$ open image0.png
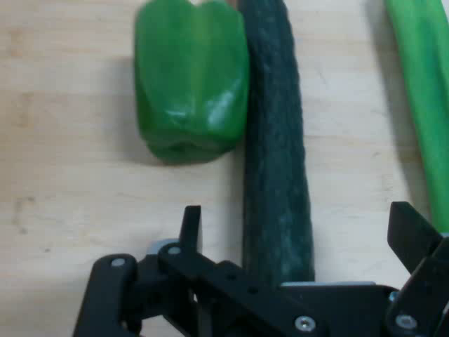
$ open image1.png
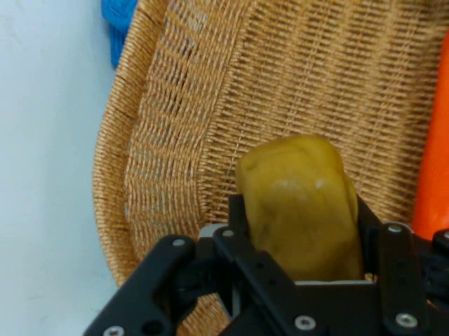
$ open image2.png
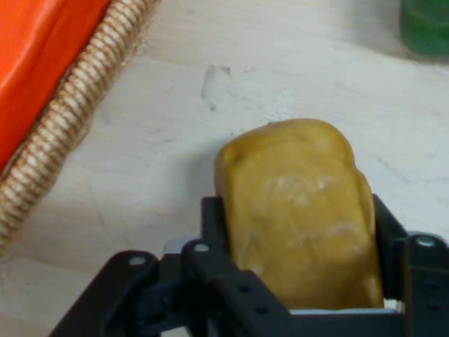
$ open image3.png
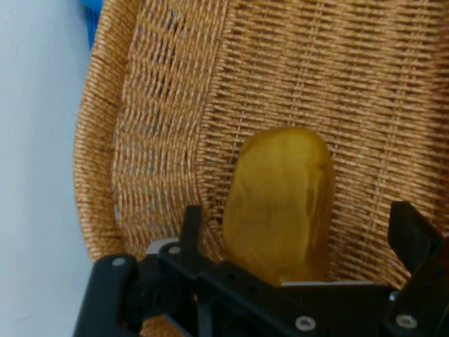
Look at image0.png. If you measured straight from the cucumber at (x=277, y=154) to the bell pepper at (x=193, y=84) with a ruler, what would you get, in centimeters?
5.9 centimetres
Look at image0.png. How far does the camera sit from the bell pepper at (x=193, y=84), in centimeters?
20.8 centimetres
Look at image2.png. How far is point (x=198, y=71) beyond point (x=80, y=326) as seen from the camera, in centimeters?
12.6 centimetres
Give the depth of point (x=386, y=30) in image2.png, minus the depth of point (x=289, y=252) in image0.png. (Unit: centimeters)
3.3 centimetres
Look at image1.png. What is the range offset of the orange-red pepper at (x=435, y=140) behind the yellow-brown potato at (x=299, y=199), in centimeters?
8.1 centimetres
